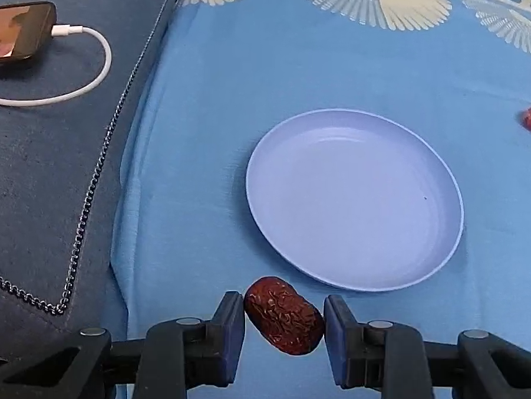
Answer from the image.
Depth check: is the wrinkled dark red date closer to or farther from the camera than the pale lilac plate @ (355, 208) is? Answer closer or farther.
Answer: closer
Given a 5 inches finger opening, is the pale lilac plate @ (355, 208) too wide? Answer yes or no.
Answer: yes
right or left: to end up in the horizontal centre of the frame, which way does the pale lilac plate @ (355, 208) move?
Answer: left
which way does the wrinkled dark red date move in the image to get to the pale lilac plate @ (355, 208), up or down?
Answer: up
